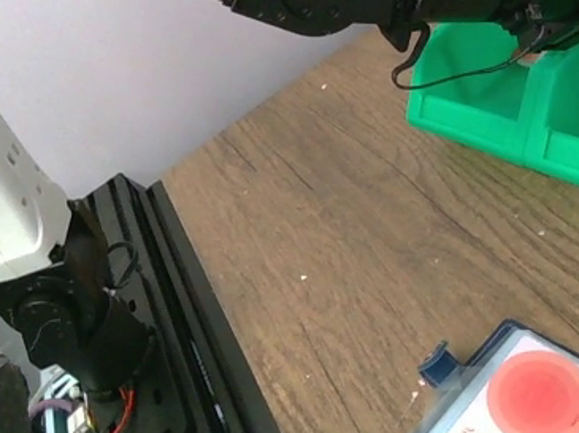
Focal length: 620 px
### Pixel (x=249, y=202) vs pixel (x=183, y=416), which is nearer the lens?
pixel (x=183, y=416)

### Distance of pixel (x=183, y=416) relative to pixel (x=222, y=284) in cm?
12.4cm

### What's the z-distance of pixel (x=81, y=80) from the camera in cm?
68.5cm

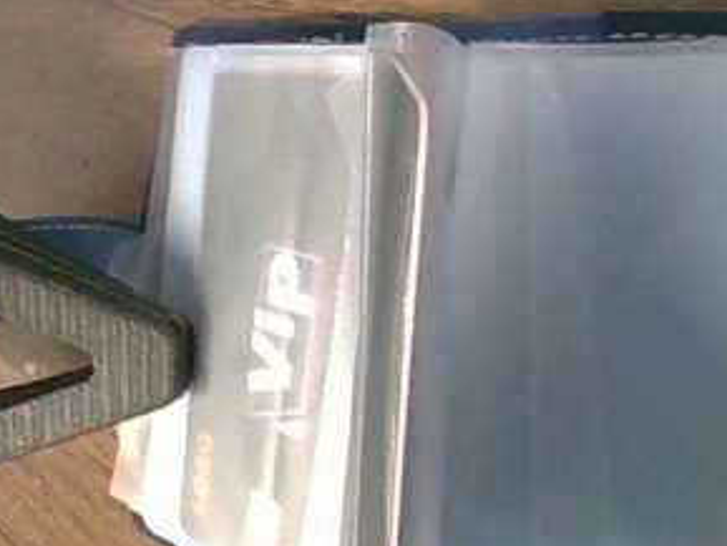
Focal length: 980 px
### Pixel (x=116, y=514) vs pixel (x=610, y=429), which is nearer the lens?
pixel (x=610, y=429)

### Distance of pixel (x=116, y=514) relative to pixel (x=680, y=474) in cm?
14.3cm

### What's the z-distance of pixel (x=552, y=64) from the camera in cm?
12.5cm

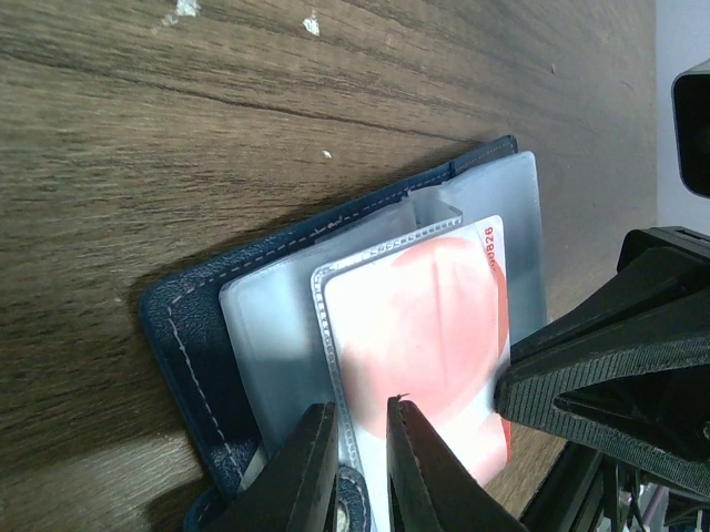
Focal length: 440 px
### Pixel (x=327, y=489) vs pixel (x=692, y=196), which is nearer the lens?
pixel (x=327, y=489)

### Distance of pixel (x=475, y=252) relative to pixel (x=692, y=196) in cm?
65.8cm

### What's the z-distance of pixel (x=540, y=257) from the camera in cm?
17.1cm

